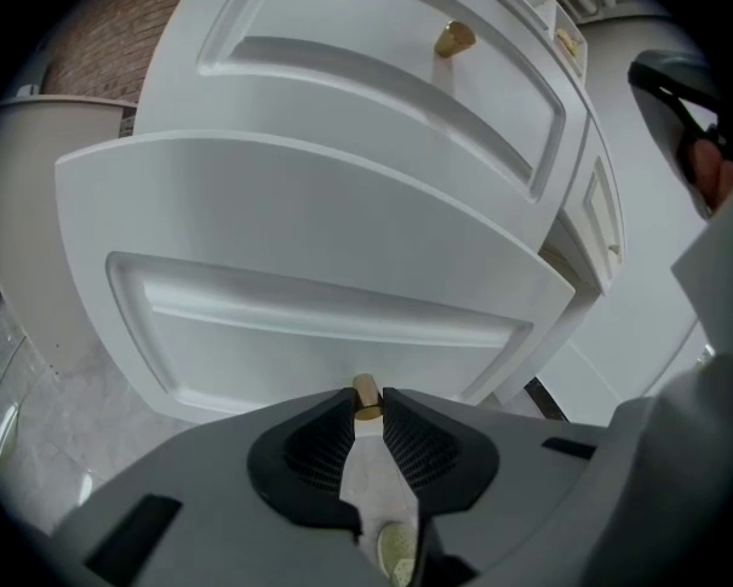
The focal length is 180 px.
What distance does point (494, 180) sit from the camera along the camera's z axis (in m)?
0.111

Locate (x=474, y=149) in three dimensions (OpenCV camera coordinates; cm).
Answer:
(7.5, -10.1, 9.8)

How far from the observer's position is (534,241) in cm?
15.0

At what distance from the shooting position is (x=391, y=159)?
92 millimetres

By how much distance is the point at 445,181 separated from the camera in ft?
0.343

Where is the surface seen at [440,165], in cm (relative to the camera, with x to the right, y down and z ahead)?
(4.7, -8.2, 9.9)

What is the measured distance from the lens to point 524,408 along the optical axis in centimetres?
61.9

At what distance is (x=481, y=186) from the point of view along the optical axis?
0.111m

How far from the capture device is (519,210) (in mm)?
128

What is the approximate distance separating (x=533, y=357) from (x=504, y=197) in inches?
30.62

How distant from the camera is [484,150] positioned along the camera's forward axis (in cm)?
10.0

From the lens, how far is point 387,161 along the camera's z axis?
9.2cm

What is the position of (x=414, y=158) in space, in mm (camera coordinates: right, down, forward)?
(29, -82, 94)
